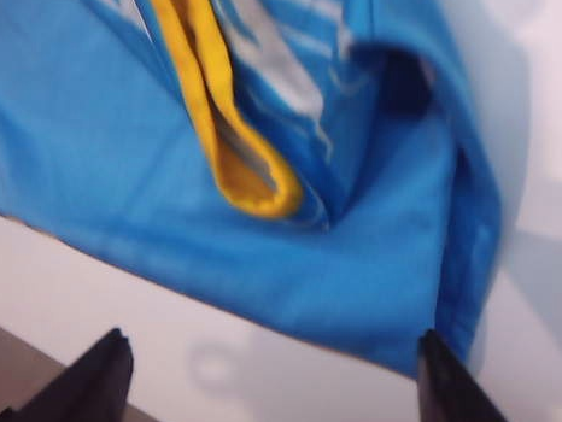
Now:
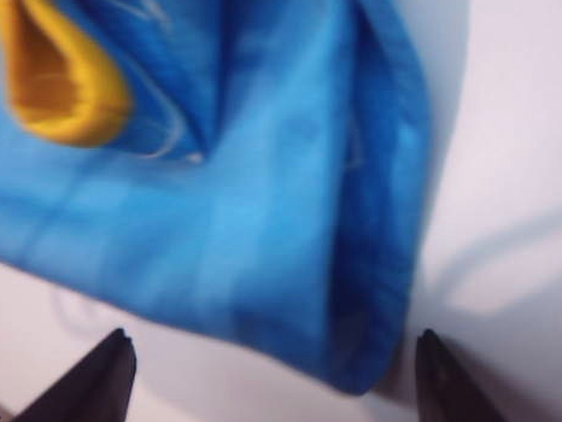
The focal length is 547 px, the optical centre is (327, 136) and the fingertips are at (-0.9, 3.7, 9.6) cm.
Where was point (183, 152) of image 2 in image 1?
[321, 224]
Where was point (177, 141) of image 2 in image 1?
[320, 217]
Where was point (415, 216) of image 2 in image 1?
[484, 283]
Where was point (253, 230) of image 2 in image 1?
[373, 280]
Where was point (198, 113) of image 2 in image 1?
[334, 200]
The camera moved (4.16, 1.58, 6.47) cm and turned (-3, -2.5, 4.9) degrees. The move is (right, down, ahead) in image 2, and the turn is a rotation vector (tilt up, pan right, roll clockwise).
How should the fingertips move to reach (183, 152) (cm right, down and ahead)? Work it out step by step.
In image 1: (321, 224)
Lens distortion: small
Without the rotation = (321, 224) rotated by (3, 2.5, -4.9) degrees = (351, 194)
Shift in x = 351 - 183 = 168 px
Pixels from centre = 351 - 327 = 24 px
Depth = (focal length * move right - pixels from centre * move ahead) / shift = (547 * 4.16 - 24 * 6.47) / 168 = (2275.52 - 155.28) / 168 = 2120.24 / 168 = 12.6 cm
Right of the camera = (x - centre x) * depth / focal length = (183 - 327) * 12.6 / 547 = -3.3 cm
Down from the camera = (y - centre y) * depth / focal length = (152 - 136) * 12.6 / 547 = 0.4 cm
From the fingertips = (right, down, depth) - fingertips = (-3.3, 0.4, 12.6) - (-0.9, 3.7, 9.6) = (-2.4, -3.3, 3.0) cm
Is that point where the fingertips would close? no
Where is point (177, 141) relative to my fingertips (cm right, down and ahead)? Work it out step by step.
In image 1: (320, 217)
Lens distortion: small
Without the rotation = (320, 217) rotated by (3, 2.5, -4.9) degrees = (350, 187)
Shift in x = 350 - 177 = 173 px
Pixels from centre = 350 - 327 = 23 px
Depth = (focal length * move right - pixels from centre * move ahead) / shift = (547 * 4.16 - 23 * 6.47) / 173 = (2275.52 - 148.81) / 173 = 2126.71 / 173 = 12.3 cm
Right of the camera = (x - centre x) * depth / focal length = (177 - 327) * 12.3 / 547 = -3.4 cm
Down from the camera = (y - centre y) * depth / focal length = (141 - 136) * 12.3 / 547 = 0.1 cm
From the fingertips = (right, down, depth) - fingertips = (-3.4, 0.1, 12.3) - (-0.9, 3.7, 9.6) = (-2.5, -3.6, 2.7) cm
Is that point where the fingertips would close? no
